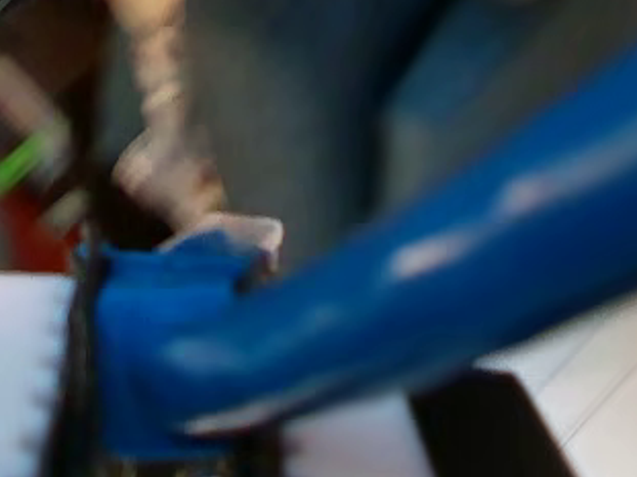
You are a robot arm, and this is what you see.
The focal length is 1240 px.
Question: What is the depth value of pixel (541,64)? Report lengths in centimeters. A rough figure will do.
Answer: 133 centimeters

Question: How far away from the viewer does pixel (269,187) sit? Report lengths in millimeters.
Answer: 1226 millimeters

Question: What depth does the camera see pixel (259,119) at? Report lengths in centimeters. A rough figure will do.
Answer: 117 centimeters

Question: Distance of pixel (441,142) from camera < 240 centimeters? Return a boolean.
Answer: true

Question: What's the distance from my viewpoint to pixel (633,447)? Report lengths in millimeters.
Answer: 1319 millimeters

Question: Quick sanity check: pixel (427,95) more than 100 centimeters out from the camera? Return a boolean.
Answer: true

